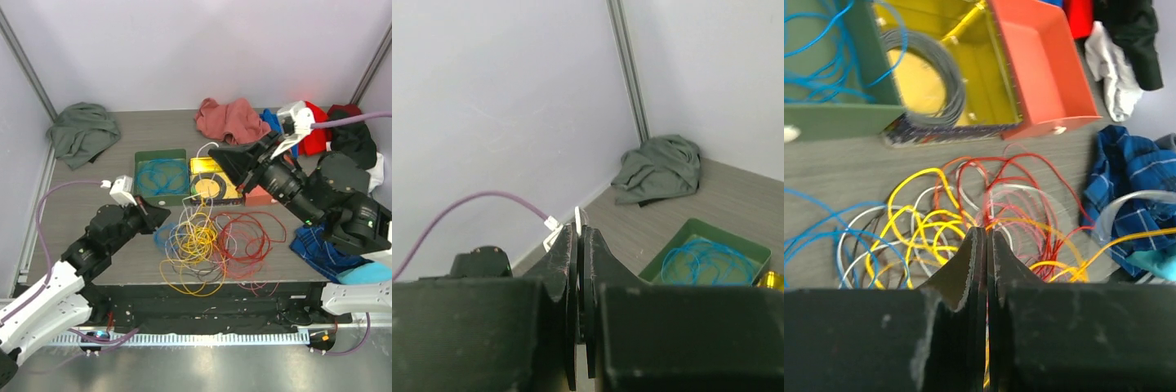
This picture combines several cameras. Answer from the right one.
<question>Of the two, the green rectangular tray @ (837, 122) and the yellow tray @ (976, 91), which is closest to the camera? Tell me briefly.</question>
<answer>The green rectangular tray is closer to the camera.</answer>
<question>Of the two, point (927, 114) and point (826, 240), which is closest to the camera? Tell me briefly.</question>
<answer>Point (826, 240) is closer to the camera.</answer>
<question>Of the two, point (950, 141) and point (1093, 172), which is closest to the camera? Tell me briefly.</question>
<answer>Point (950, 141) is closer to the camera.</answer>
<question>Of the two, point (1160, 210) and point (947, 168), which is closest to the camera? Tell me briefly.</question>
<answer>Point (947, 168) is closer to the camera.</answer>
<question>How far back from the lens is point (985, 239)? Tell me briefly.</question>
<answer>Around 12.7 cm.</answer>
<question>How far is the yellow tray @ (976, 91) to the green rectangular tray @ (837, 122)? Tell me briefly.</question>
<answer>It comes to 21.9 cm.</answer>
